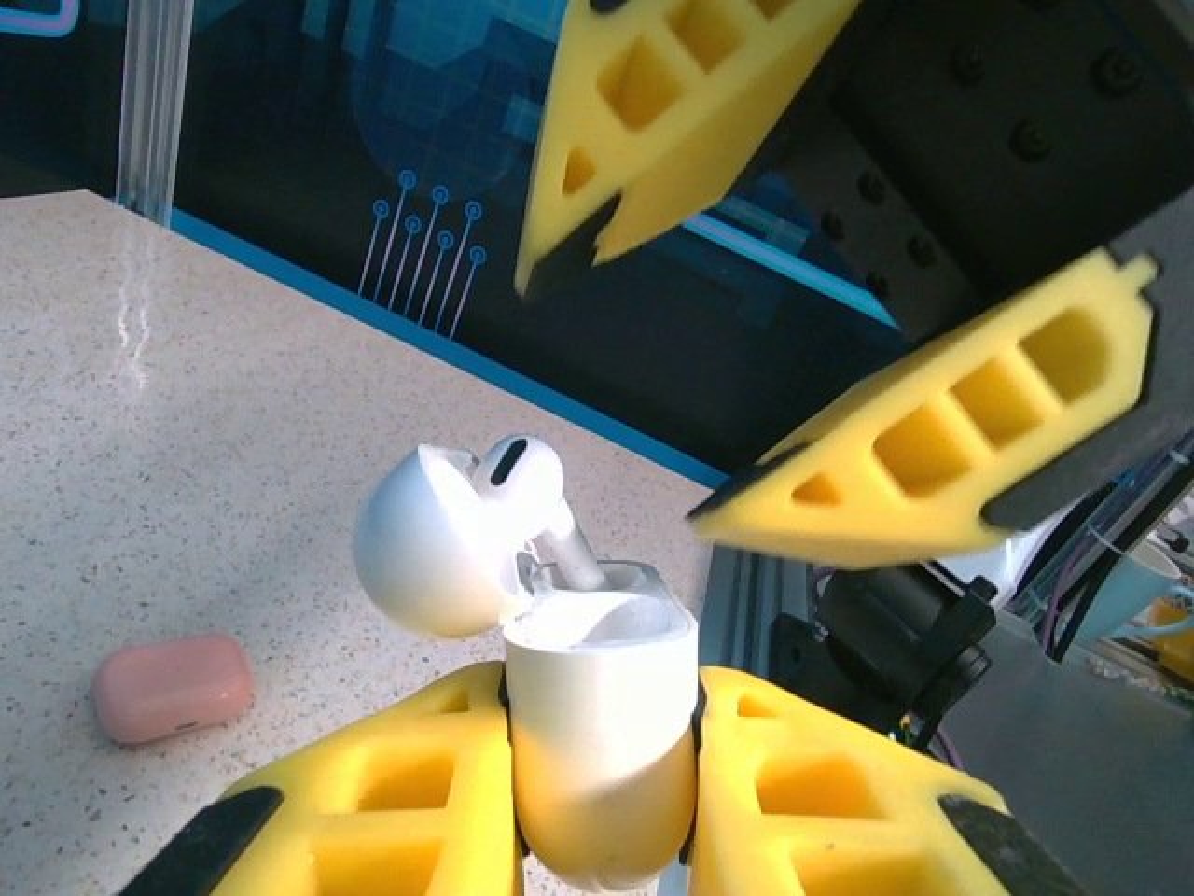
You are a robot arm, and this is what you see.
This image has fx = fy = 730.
Prompt: Report the depth value at the white earbud at <519, 475>. [mm] Tell me briefly.
Response: 111 millimetres from the camera.

Prompt: I'd like to know the width of the pink case at <163, 689>. [mm] Tell me briefly.
Response: About 40 millimetres across.

Prompt: How far does the camera sit from the pink case at <163, 689> in mm? Tell me briefly.
Response: Maybe 308 millimetres.

